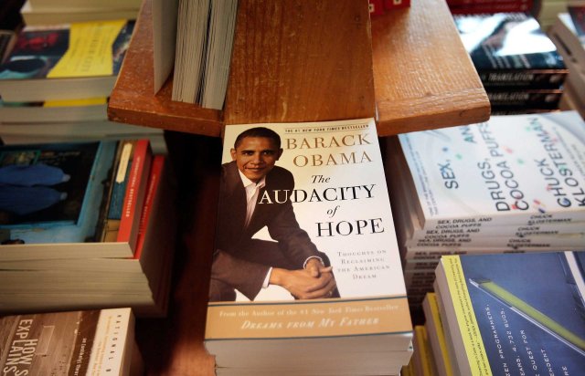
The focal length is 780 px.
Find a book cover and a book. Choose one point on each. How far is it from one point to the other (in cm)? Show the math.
Book cover: pixel (305, 241), depth ≈ 64.0 cm
Book: pixel (511, 51), depth ≈ 90.9 cm
Gap across the image ≈ 31.6 cm
Depth gap = 90.9 - 64.0 = 26.9 cm
Total distance = √(gap across the image² + depth gap²) = √(31.6² + 26.9²) = 41.5 cm
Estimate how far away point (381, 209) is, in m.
0.653
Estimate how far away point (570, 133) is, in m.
0.838
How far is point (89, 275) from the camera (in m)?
0.782
